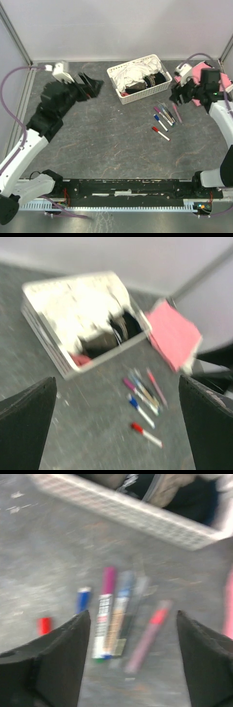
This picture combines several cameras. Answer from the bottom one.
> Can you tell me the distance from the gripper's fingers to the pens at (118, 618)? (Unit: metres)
0.164
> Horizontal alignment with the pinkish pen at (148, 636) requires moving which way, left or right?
right
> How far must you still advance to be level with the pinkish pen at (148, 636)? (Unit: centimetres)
6.3
